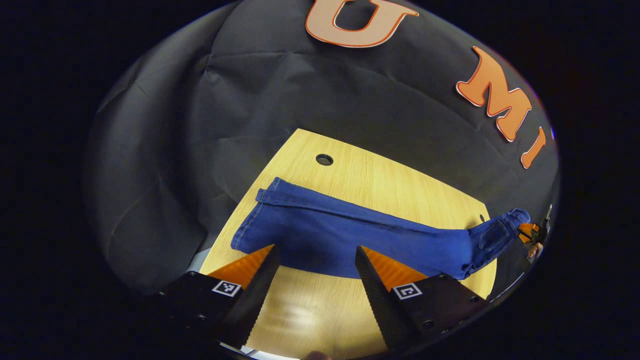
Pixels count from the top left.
| depth to pixel (257, 78) | 0.407 m |
| closest to lens, pixel (229, 157) or pixel (334, 68) | pixel (334, 68) |
| pixel (303, 79) camera distance | 0.420 m |
| pixel (399, 159) distance from viewpoint | 0.598 m |
| real distance pixel (399, 159) to pixel (334, 68) | 0.464 m |
| pixel (272, 200)/pixel (367, 201) farther from lens | pixel (367, 201) |
